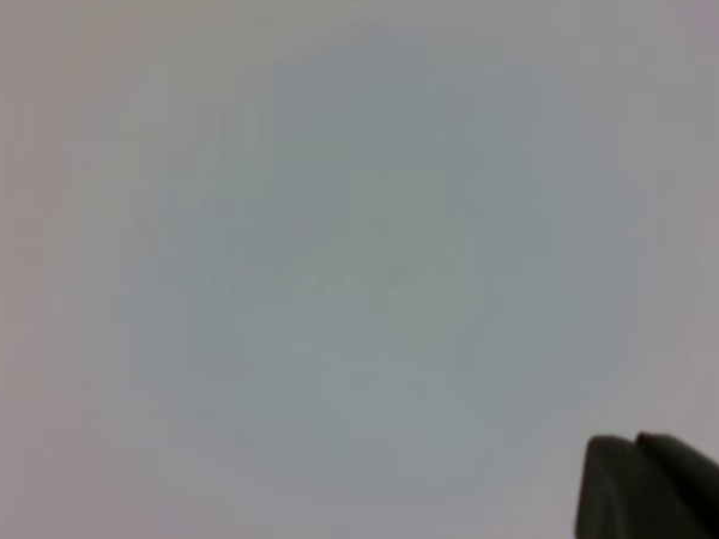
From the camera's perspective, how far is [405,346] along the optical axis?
0.476m

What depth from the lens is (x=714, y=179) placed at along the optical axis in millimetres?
462

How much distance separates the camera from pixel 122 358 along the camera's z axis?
482 millimetres

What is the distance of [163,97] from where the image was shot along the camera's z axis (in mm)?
473

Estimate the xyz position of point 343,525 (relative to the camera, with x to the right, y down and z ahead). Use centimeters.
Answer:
(-1.1, 17.3, 48.7)

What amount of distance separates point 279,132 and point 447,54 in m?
0.114

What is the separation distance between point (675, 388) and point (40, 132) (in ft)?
1.442

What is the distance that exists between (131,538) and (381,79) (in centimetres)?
35.6

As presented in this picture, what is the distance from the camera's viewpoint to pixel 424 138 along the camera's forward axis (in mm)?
463

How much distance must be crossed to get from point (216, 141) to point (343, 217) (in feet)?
0.317

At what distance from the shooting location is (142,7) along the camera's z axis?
18.51 inches

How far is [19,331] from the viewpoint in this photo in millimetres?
484

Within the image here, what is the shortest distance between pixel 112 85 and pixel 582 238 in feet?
1.035

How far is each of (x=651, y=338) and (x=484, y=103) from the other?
18.2 cm

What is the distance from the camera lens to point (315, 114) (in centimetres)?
46.3

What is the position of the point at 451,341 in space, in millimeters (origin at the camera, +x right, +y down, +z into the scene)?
(60, 47, 474)

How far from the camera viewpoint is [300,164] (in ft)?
1.542

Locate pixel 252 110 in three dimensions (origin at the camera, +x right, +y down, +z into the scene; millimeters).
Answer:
(-68, -100, 464)
